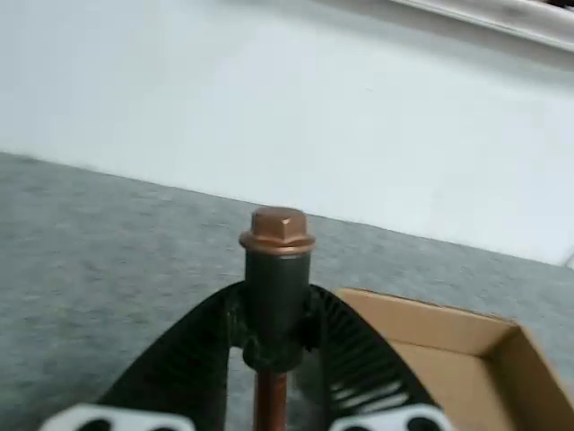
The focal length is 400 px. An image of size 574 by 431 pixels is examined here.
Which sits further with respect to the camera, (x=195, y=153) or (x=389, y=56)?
(x=195, y=153)

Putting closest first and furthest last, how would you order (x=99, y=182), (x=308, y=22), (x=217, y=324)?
(x=217, y=324)
(x=308, y=22)
(x=99, y=182)

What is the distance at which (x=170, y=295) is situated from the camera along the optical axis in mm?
307

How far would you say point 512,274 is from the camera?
0.467 meters

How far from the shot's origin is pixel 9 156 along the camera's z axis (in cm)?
43.3

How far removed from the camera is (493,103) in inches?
16.75

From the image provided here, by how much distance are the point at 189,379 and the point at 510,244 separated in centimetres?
51.6

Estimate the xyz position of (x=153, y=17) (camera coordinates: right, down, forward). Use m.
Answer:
(-0.137, -0.188, 0.385)

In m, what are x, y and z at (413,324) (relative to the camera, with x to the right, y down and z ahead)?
(0.087, 0.083, 0.309)

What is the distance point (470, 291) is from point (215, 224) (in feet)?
0.879

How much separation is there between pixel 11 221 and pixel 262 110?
9.81 inches

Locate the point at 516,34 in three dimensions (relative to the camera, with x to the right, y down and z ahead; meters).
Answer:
(0.201, -0.167, 0.374)

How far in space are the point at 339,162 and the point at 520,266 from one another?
25.4cm

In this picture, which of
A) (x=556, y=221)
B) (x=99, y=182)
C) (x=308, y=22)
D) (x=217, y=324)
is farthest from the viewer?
(x=556, y=221)

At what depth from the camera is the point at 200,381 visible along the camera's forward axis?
0.085 metres

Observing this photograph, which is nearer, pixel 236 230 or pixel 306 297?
pixel 306 297

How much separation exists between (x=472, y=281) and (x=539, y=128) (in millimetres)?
181

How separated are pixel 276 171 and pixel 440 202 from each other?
19.8 centimetres

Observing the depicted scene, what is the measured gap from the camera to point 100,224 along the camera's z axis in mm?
367

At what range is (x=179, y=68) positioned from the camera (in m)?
0.406

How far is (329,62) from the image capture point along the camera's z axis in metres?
0.405

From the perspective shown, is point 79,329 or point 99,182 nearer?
point 79,329

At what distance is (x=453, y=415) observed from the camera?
270 mm
